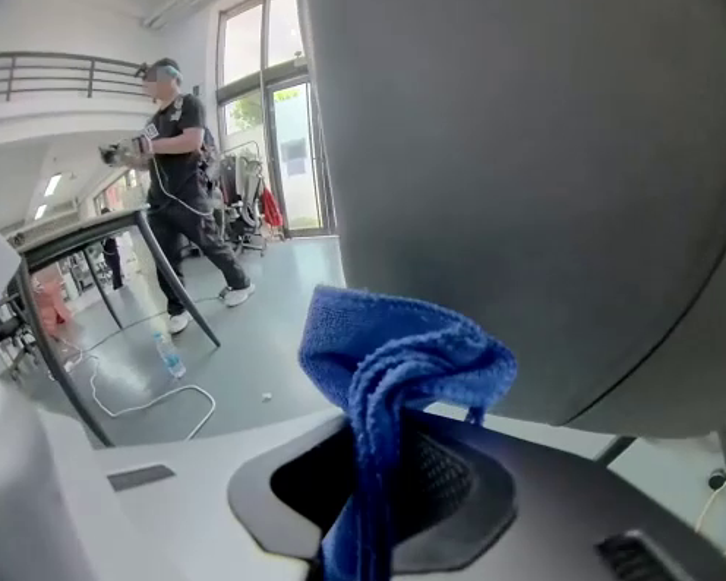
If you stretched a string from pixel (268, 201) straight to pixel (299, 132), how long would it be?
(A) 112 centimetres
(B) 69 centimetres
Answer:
(A) 112 centimetres
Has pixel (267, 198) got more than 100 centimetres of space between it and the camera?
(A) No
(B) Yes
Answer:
(B) Yes
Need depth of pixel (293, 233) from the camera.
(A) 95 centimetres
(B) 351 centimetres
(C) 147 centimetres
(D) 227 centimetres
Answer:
(B) 351 centimetres
